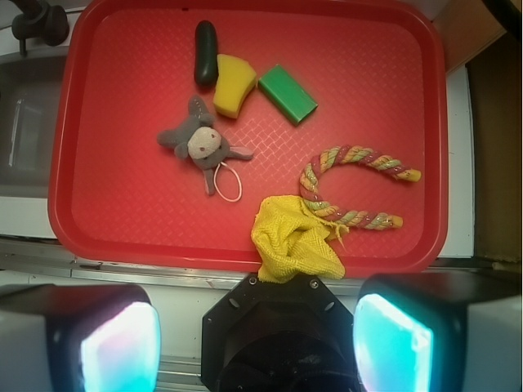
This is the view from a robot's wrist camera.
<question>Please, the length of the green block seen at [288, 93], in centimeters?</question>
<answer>The overall length of the green block seen at [288, 93] works out to 6.2 centimetres.</answer>
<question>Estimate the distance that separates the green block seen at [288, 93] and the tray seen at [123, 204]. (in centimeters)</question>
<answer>The actual distance between the green block seen at [288, 93] and the tray seen at [123, 204] is close to 20.6 centimetres.</answer>
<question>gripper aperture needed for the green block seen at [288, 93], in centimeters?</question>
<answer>The width of the green block seen at [288, 93] is 3.2 centimetres.</answer>
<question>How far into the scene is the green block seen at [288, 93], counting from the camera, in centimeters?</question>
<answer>The depth at the green block seen at [288, 93] is 27.1 centimetres.</answer>
